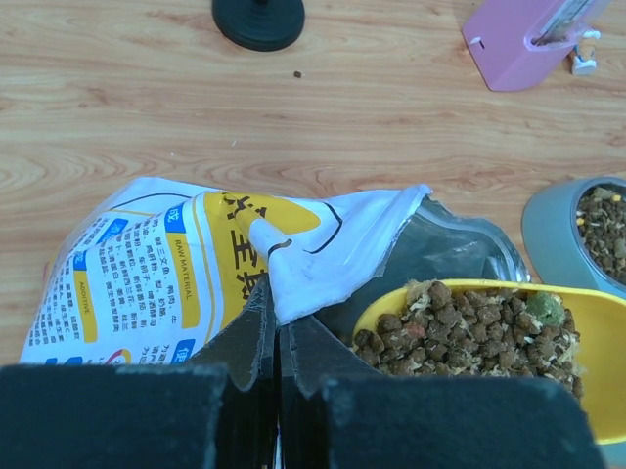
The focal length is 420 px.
depth order the grey bowl vs the point at 285,360 - farther = The grey bowl.
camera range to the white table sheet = No white table sheet in this image.
the point at 230,295 depth estimate = 161 millimetres.
distance from camera to the point at 260,304 = 122 millimetres.
